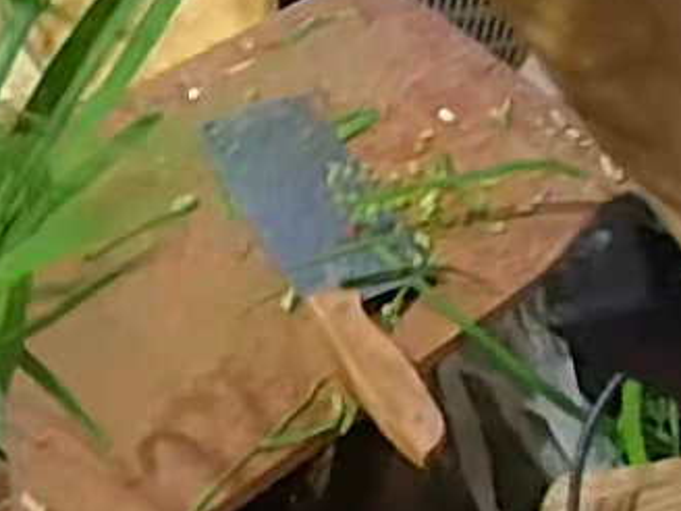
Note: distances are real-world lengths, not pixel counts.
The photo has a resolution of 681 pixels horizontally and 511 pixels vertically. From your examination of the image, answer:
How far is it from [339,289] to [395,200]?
3.86 inches

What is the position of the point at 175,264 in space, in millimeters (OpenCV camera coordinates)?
(-96, 5, 731)

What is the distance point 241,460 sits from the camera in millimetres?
647

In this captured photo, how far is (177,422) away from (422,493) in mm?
318

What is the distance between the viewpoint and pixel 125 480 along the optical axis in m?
0.63

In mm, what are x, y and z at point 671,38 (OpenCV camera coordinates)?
(50, -33, 191)

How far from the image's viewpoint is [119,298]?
70.9cm

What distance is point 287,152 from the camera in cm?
78.8

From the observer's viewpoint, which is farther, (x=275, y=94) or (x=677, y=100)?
(x=275, y=94)

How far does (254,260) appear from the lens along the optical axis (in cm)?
73.2

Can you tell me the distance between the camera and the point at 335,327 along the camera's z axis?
2.254 feet

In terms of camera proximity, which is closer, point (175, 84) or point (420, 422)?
point (420, 422)

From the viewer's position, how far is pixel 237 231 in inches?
29.50

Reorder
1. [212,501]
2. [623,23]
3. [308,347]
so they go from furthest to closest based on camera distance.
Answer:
[308,347] → [212,501] → [623,23]

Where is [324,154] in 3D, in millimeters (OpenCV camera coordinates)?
(-10, -63, 792)

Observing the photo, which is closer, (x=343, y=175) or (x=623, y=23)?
(x=623, y=23)

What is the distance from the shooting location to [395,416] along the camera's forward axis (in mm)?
650

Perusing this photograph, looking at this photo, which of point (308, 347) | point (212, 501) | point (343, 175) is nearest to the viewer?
point (212, 501)

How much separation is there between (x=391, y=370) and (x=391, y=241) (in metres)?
0.10

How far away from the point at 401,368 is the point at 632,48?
48.9 cm

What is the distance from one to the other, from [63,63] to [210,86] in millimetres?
477

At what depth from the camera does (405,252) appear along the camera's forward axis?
2.410ft

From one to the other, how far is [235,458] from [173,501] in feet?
0.13
